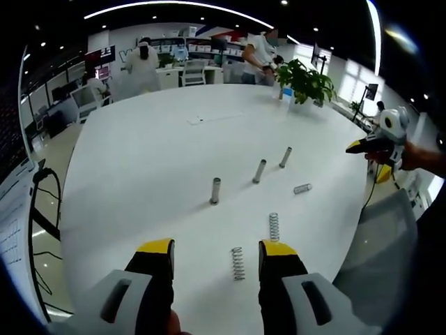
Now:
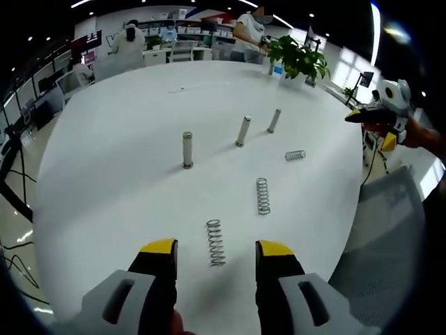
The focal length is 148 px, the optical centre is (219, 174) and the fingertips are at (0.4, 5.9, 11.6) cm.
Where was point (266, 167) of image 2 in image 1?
[278, 202]
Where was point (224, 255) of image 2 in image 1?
[244, 272]
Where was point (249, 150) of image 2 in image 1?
[264, 186]
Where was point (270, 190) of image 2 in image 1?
[280, 221]
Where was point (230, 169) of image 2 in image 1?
[248, 204]
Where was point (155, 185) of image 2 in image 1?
[187, 219]
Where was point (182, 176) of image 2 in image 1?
[209, 212]
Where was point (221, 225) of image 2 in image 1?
[242, 250]
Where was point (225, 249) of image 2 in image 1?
[245, 268]
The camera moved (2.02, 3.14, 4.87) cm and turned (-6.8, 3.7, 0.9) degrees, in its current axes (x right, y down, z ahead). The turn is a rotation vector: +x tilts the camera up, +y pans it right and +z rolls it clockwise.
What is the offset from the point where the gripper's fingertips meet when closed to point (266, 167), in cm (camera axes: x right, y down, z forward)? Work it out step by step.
Match in image 1: (278, 202)
Lens distortion: too large to triangulate
Depth ~ 23.6 cm
Right of the camera ~ 7.8 cm
Down from the camera ~ -1.1 cm
From the fingertips = (right, down, depth) - fingertips = (7.8, -1.1, 23.6) - (0.4, 5.9, 11.6) = (7.4, -7.0, 12.0) cm
Between the fingers? no
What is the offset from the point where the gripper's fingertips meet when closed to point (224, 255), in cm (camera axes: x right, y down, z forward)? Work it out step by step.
Match in image 1: (244, 272)
Lens distortion: too large to triangulate
Depth ~ 14.5 cm
Right of the camera ~ 0.5 cm
Down from the camera ~ 8.8 cm
From the fingertips = (right, down, depth) - fingertips = (0.5, 8.8, 14.5) - (0.4, 5.9, 11.6) = (0.1, 2.9, 2.9) cm
Between the fingers? no
